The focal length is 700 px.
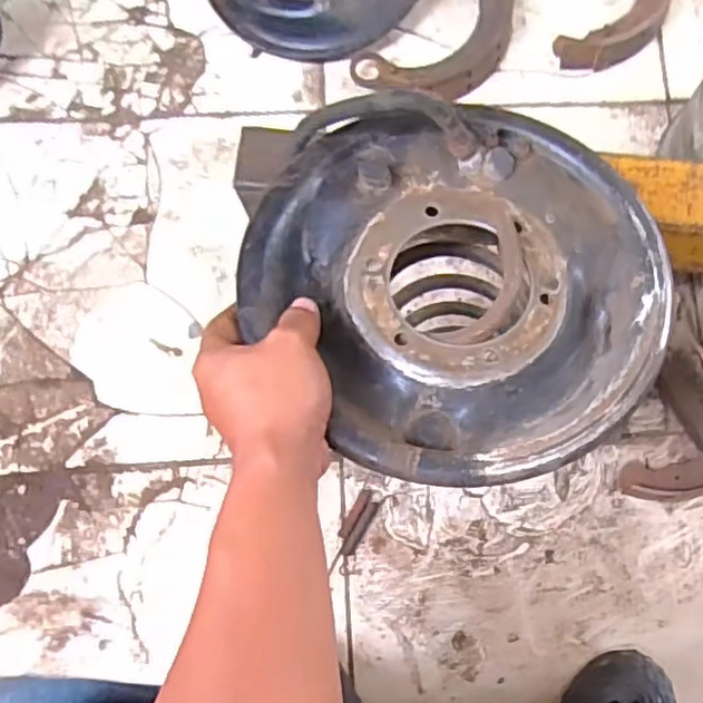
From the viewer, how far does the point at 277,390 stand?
385mm

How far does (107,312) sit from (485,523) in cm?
45.8

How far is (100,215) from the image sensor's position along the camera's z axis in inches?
34.45

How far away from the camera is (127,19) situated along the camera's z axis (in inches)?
37.66

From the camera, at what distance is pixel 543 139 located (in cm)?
50.4

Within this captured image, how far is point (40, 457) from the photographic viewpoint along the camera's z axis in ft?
2.59

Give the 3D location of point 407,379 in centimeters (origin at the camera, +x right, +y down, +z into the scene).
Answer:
(3.8, 2.0, 44.1)

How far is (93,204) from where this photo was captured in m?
0.88

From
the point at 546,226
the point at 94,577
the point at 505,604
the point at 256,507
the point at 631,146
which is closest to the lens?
the point at 256,507

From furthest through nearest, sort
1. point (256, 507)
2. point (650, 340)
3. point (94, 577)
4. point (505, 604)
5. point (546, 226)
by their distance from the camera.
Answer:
point (94, 577) → point (505, 604) → point (546, 226) → point (650, 340) → point (256, 507)

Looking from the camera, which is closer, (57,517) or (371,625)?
(371,625)

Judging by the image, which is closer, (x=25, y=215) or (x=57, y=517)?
(x=57, y=517)

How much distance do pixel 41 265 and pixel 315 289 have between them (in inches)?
18.74

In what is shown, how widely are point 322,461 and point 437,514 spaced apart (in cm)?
33.6

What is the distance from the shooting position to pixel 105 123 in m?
0.92

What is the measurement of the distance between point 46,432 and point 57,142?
1.074ft

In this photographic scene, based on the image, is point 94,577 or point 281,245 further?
point 94,577

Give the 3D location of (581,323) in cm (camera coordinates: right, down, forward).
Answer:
(15.3, -1.7, 45.4)

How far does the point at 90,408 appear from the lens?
0.80 m

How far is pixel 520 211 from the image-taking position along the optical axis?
0.49 m

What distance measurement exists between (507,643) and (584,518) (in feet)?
0.50

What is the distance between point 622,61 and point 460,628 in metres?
0.69

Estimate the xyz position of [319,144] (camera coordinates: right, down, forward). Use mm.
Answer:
(-14, -129, 515)
